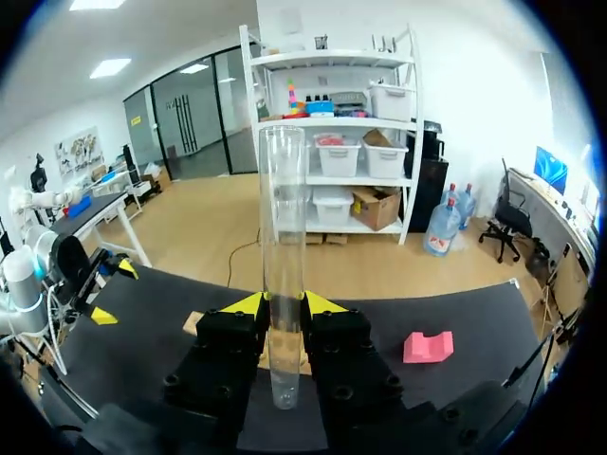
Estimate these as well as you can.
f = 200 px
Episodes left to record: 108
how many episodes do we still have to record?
108 episodes
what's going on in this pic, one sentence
A gripper with yellow fingertips holds a clear tube upright over a black table, with a white storage shelf and a desk in the room behind.
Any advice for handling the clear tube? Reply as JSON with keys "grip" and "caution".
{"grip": "gentle, even pressure from both sides", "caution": "may be fragile, avoid squeezing hard or knocking it"}
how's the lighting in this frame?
bright indoor lighting
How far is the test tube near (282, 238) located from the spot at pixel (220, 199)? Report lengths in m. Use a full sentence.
The real-world distance between the test tube near (282, 238) and the spot at pixel (220, 199) is approximately 2.8m.
